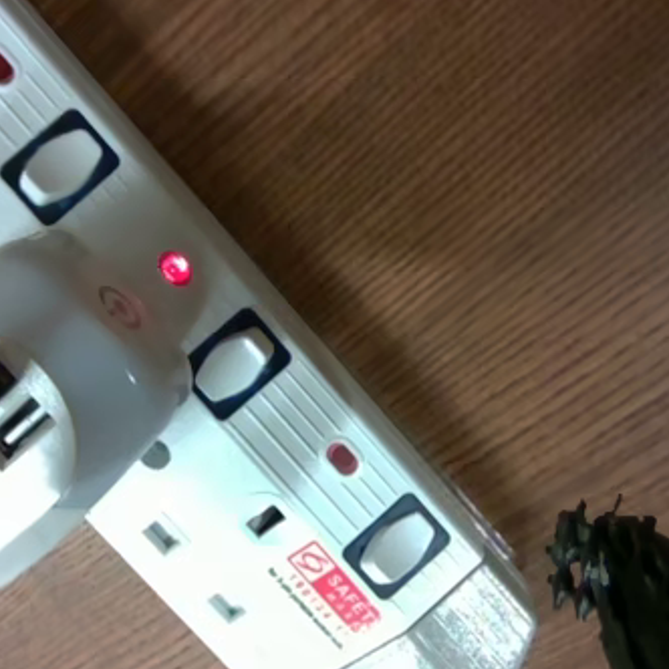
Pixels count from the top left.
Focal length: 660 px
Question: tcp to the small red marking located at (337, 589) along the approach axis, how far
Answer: 0.034 m

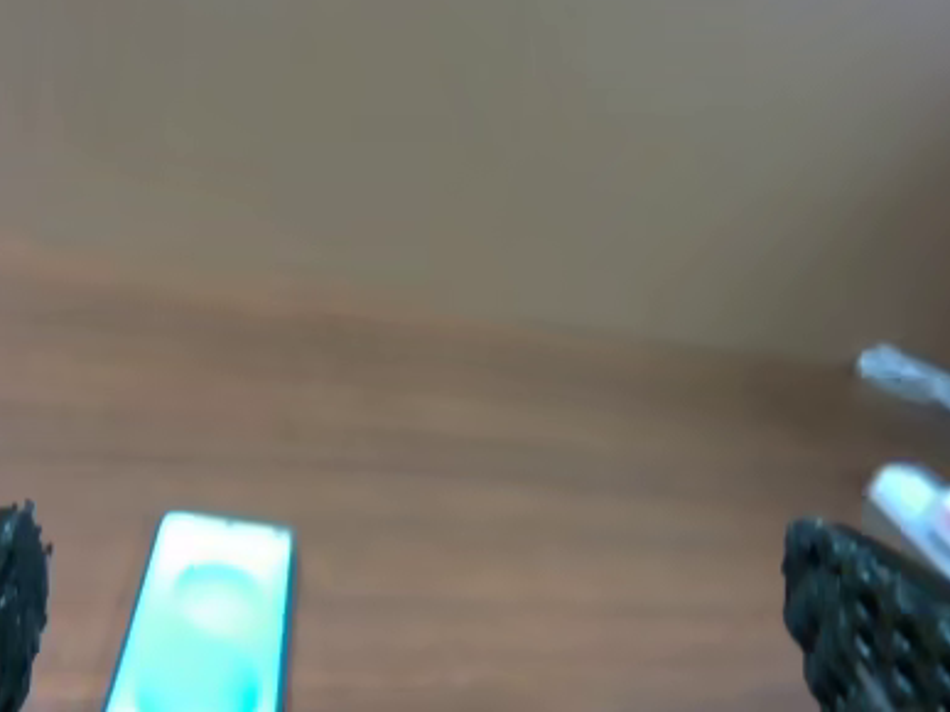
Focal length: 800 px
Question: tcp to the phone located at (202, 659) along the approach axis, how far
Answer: 0.163 m

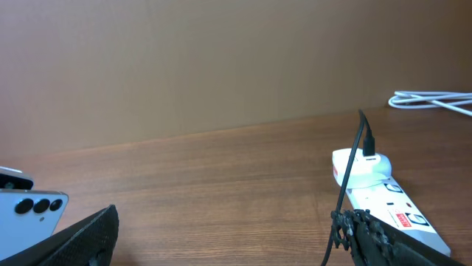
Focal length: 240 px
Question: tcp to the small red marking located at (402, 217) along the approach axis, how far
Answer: 0.130 m

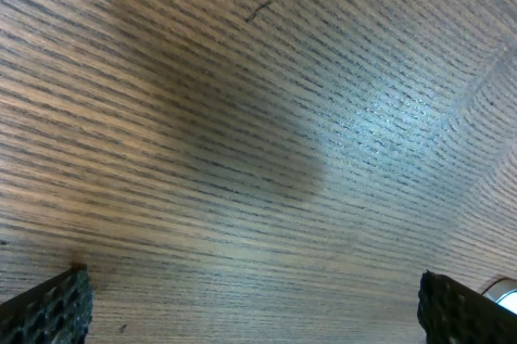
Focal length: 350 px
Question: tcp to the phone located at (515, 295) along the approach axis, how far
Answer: 0.065 m

